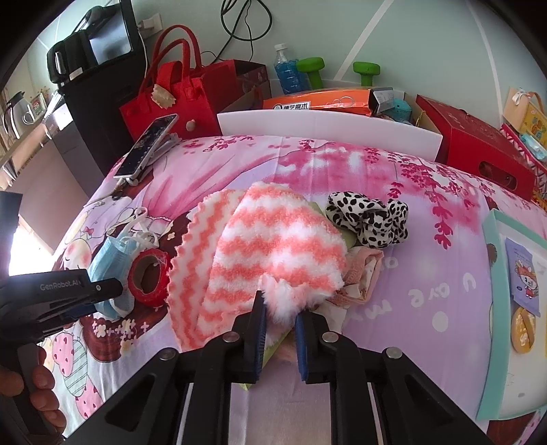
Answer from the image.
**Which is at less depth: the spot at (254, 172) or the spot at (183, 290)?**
The spot at (183, 290) is the nearer one.

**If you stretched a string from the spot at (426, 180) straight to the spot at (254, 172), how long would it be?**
About 23.3 centimetres.

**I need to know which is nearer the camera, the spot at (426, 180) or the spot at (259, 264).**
The spot at (259, 264) sits closer.

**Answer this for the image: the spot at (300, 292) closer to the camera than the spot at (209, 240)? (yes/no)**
yes

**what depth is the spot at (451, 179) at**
I'd say 22.0 centimetres.

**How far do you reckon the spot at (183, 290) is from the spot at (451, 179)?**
About 35.3 centimetres, straight-line.

